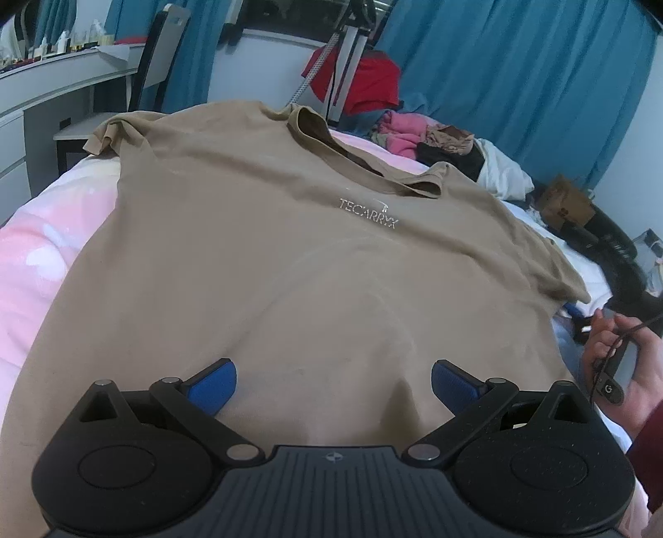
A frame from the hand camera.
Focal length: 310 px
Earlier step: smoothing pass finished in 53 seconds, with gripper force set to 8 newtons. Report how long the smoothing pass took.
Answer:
53 seconds
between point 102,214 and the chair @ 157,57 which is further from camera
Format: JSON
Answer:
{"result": "chair @ 157,57"}
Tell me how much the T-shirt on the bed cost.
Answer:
Can't tell from the photo
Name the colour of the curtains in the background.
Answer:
Blue
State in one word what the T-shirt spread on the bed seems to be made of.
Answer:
Fabric
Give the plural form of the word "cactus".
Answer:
The plural of "cactus" is "cacti" or "cactuses".
